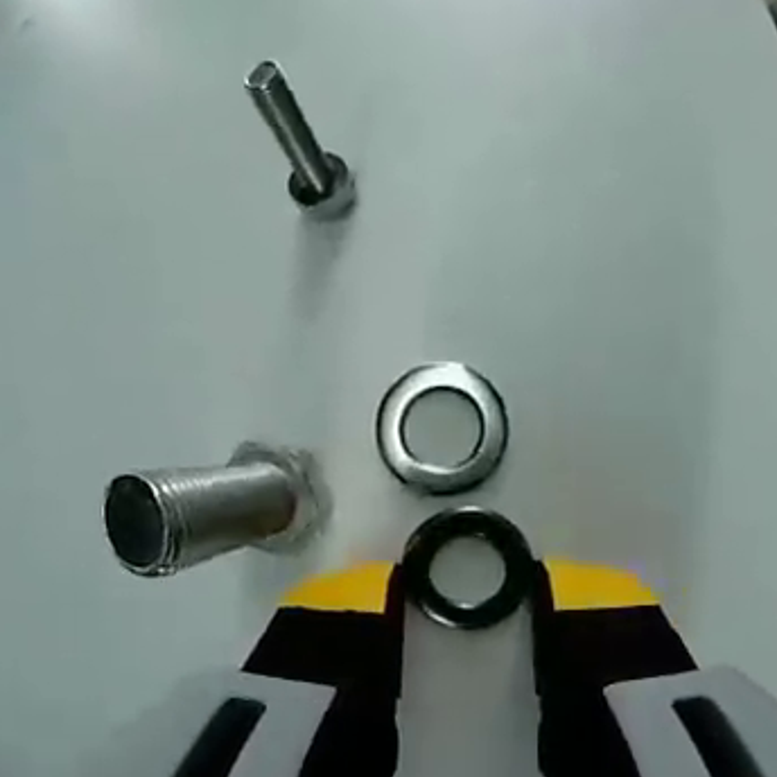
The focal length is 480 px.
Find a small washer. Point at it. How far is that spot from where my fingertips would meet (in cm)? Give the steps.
Where the fingertips would meet: at (450, 533), depth ≈ 12.4 cm
Small washer: at (457, 378), depth ≈ 13.4 cm
Ahead = object depth - fingertip depth = 13.4 - 12.4 = 1.0 cm
Right of the fingertips ≈ 0.2 cm
Down from the fingertips ≈ -4.2 cm
Straight-line distance = sqrt(ahead^2 + right^2 + down^2) = sqrt(1.0^2 + 0.2^2 + (-4.2)^2) = 4.3 cm
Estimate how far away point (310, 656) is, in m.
0.065
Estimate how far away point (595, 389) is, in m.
0.134
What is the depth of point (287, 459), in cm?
12.2
